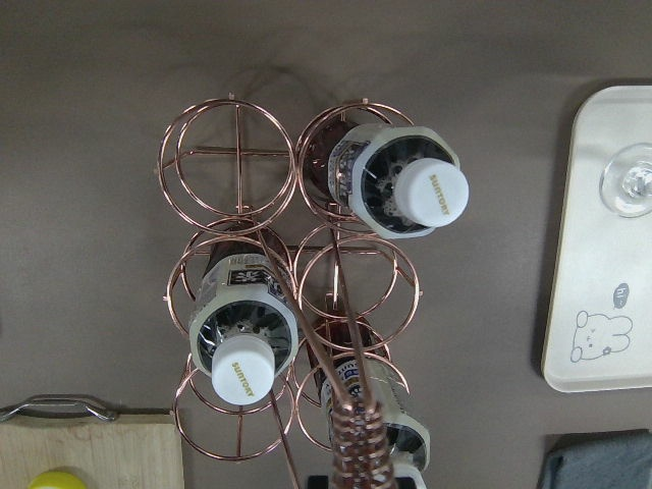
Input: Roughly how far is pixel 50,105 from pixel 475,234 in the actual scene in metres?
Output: 0.384 meters
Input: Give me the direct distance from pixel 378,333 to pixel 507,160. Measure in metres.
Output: 0.203 meters
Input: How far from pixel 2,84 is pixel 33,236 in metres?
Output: 0.127 meters
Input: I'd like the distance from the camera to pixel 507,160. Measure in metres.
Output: 0.426 meters
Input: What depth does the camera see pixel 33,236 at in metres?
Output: 0.415 meters
